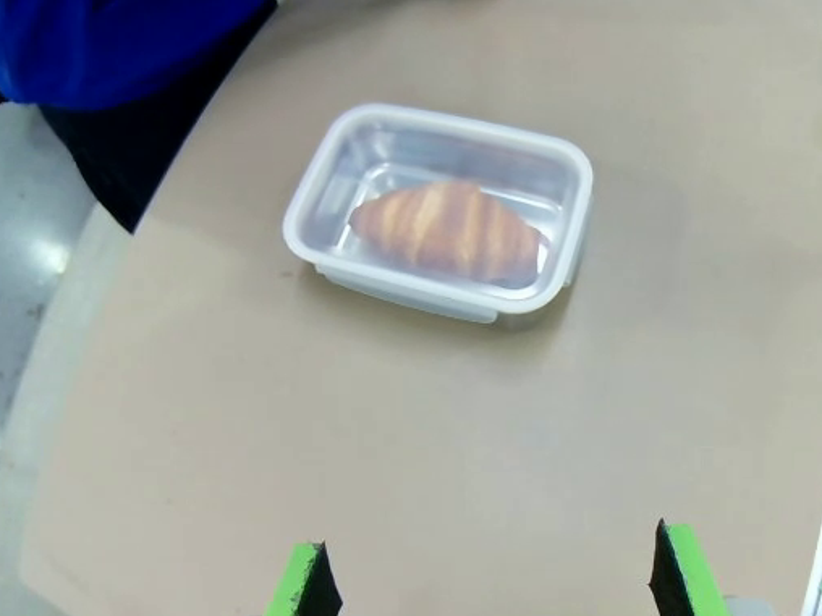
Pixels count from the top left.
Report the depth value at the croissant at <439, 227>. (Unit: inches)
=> 15.4 in
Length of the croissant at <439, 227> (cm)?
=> 13.5 cm
